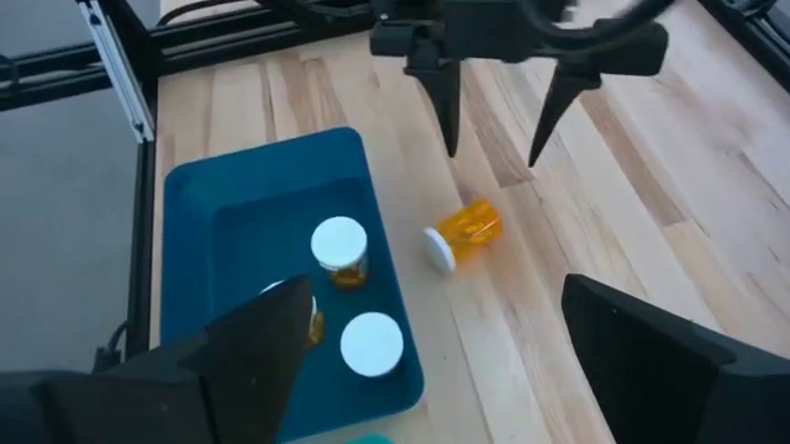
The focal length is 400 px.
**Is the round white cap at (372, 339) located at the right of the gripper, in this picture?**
nope

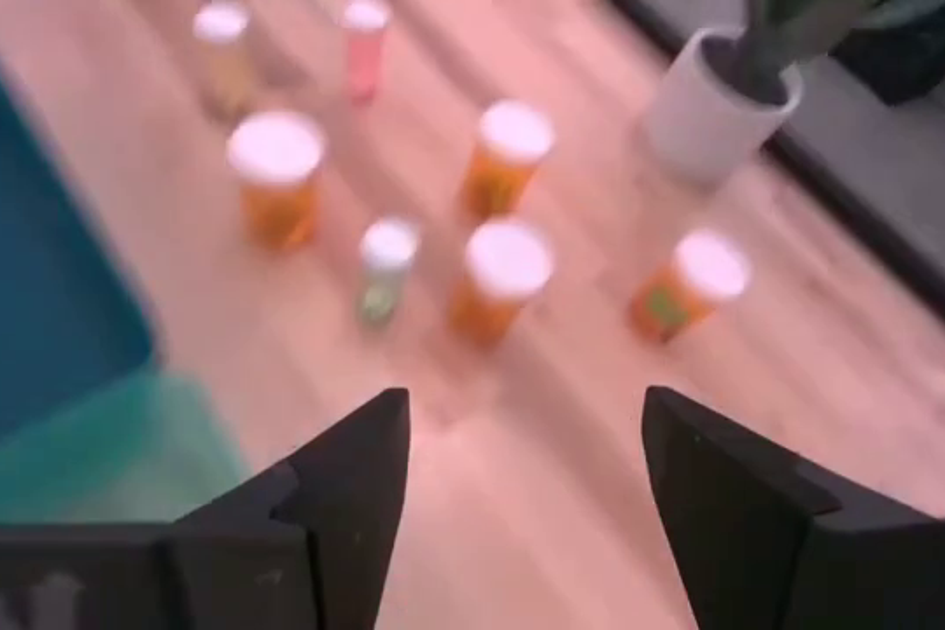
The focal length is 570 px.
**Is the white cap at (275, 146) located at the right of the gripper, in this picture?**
nope

